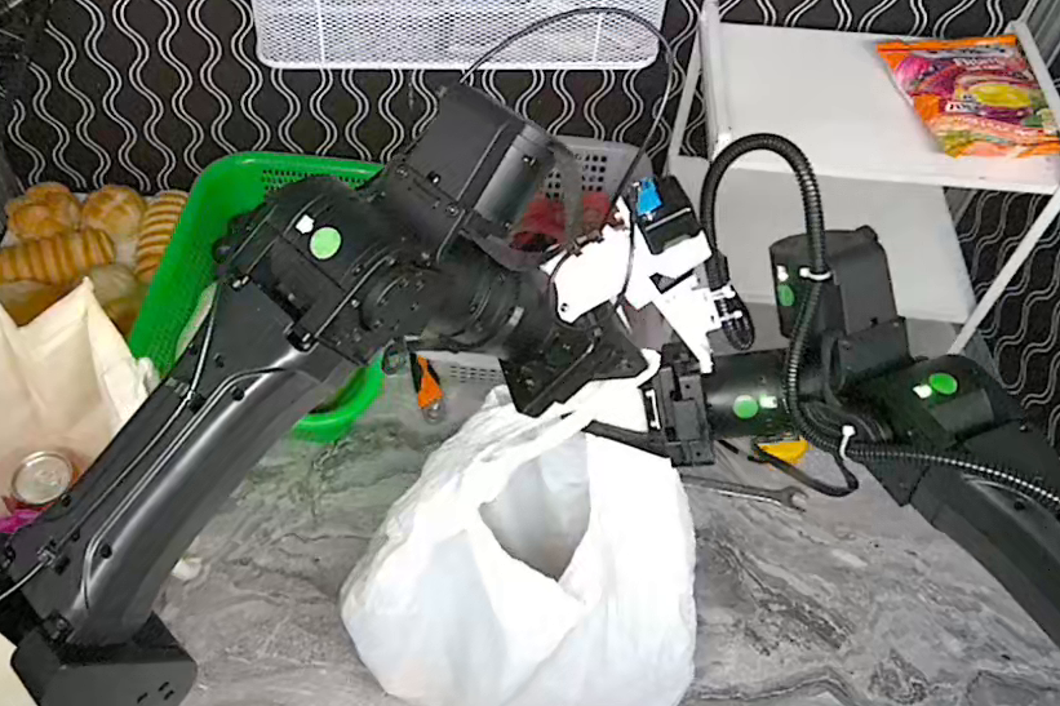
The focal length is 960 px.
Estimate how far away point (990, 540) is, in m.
0.507
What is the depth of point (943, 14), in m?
1.043
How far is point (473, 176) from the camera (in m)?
0.471
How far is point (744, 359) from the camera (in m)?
0.638
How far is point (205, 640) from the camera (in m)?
0.888
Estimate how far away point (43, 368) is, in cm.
79.1
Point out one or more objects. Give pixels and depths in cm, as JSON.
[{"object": "orange candy bag", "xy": [980, 97], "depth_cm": 81.2}]
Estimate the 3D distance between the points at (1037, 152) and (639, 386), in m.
0.439
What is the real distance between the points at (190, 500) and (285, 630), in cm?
49.8
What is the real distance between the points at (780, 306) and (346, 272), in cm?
31.8
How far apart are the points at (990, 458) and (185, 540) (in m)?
0.420
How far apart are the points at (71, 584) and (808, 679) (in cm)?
70.0
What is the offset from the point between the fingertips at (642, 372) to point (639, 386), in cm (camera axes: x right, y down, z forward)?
0.2, 1.0, 1.8
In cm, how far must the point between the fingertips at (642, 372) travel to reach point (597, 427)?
7.1
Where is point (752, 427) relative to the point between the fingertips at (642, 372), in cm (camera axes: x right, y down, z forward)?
7.4, 3.7, 1.0
